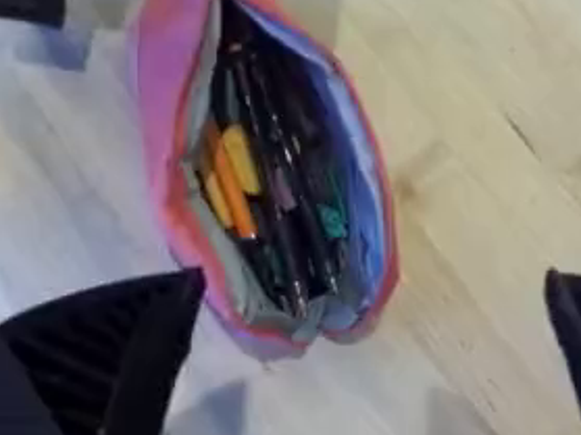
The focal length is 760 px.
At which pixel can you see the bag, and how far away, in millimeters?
[265, 167], 410 millimeters

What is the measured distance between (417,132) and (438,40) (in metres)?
0.065

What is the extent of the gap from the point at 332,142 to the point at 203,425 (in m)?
0.164

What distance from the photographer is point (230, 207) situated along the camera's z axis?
403 millimetres

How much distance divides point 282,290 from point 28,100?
7.26 inches

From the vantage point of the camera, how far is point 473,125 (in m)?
0.464

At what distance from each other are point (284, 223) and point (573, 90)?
218 millimetres

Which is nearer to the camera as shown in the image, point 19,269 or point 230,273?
point 230,273

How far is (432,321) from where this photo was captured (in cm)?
43.1

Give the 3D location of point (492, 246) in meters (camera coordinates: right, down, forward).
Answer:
(0.121, 0.017, 0.445)

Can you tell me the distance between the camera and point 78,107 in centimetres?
44.8

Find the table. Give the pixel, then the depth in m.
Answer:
[567, 250], 0.448 m

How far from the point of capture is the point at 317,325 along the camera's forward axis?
394 mm

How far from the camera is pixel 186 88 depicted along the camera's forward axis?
358 millimetres

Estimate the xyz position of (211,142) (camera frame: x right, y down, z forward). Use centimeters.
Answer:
(-4.1, -4.0, 41.4)

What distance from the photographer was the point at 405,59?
47.3 cm

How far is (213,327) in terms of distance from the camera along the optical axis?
1.384 feet

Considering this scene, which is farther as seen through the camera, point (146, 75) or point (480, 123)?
point (480, 123)

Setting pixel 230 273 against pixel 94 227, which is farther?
pixel 94 227
